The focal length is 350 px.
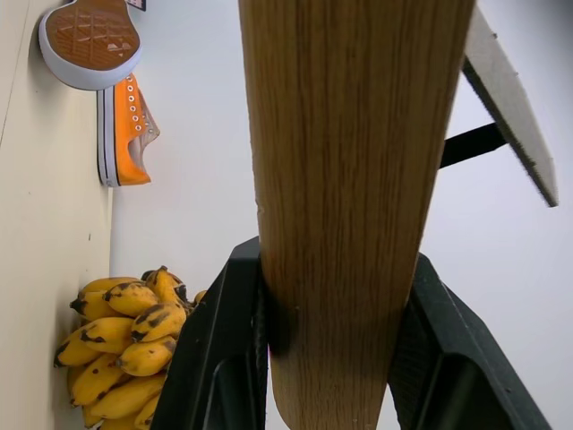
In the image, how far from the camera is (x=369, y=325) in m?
0.070

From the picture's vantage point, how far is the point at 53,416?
345 millimetres

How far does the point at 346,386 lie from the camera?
0.272 ft

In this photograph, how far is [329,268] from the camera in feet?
0.209

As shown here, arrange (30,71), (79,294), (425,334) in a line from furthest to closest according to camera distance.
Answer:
(79,294), (30,71), (425,334)

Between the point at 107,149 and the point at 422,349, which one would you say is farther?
the point at 107,149

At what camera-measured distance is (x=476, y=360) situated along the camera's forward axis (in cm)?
5.7

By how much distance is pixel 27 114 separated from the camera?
11.35 inches

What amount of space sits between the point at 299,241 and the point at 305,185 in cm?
1.0

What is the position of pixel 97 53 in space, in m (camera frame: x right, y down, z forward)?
(-0.171, -0.149, 0.318)

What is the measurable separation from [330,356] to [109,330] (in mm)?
336

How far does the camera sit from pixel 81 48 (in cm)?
31.0

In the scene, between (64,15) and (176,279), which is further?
(176,279)

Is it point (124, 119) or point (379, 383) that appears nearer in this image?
point (379, 383)

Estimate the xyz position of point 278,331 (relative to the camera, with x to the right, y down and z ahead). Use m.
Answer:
(-0.001, 0.025, 0.075)

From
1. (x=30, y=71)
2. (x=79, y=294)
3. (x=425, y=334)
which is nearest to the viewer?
(x=425, y=334)

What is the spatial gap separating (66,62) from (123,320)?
0.811ft

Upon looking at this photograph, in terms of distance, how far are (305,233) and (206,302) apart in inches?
0.94

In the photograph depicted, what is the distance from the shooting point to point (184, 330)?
0.206ft

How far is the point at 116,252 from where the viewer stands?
60.0 cm

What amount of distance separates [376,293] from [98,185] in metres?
0.529

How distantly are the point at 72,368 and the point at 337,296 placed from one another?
39.1 cm

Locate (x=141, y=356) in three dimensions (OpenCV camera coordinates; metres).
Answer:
(-0.138, 0.139, 0.341)
